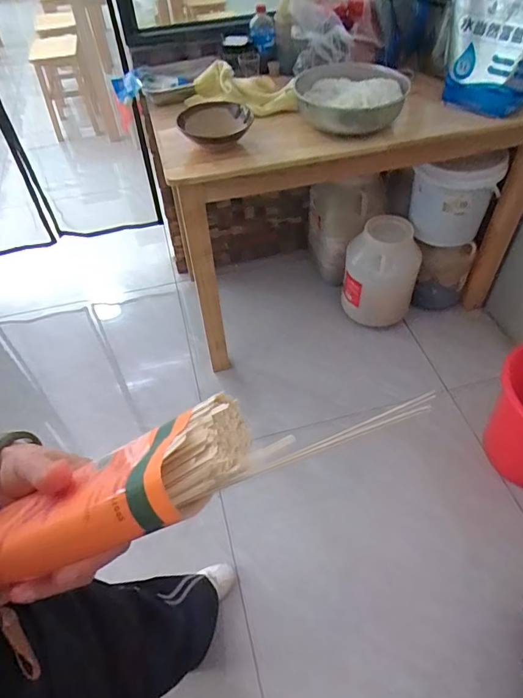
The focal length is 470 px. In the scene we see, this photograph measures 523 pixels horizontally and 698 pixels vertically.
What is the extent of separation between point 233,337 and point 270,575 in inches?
37.21

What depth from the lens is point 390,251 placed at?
1731 millimetres

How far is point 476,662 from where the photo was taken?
116.9 cm

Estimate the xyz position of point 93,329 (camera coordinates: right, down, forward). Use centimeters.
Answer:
(-80.6, -9.2, 226.4)

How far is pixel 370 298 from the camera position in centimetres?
185.6

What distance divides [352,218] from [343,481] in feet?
3.411

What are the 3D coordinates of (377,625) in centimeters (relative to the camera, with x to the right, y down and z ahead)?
(31.5, 75.1, 128.5)

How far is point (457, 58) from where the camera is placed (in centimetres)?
130.8

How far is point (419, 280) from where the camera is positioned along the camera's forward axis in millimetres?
1902

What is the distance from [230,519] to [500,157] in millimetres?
1367

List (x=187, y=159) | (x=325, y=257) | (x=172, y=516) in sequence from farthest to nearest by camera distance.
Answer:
(x=325, y=257) → (x=187, y=159) → (x=172, y=516)

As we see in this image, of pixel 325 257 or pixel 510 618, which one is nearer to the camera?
pixel 510 618

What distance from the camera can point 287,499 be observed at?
153.4cm

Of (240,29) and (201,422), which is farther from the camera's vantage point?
(240,29)

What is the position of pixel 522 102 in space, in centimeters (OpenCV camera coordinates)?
(69.8, -65.9, 126.4)

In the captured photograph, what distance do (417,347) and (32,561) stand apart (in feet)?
5.851

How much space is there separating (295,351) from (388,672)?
3.661 ft

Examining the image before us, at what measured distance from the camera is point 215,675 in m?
1.149

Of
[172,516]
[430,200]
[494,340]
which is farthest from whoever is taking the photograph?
[494,340]

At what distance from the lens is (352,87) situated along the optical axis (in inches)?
50.33

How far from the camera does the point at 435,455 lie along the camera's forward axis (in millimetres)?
1546

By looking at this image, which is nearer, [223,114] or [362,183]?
[223,114]

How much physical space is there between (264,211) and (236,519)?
4.131 feet
